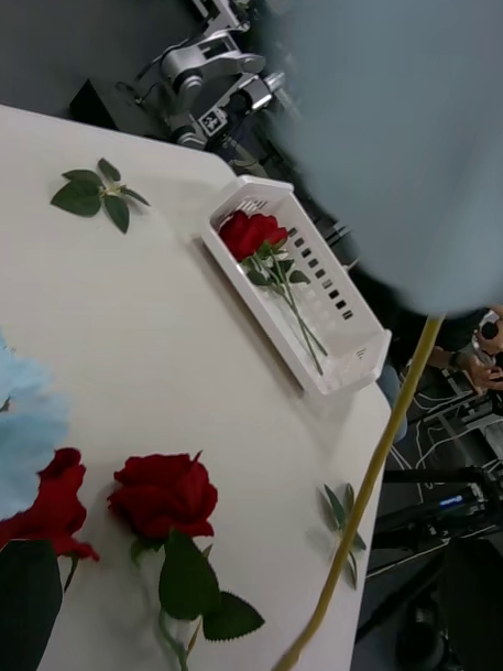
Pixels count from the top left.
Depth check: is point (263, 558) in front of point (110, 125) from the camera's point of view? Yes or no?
yes
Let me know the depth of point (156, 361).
Maybe 0.5 meters.
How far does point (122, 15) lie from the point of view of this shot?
Approximately 3.4 meters.
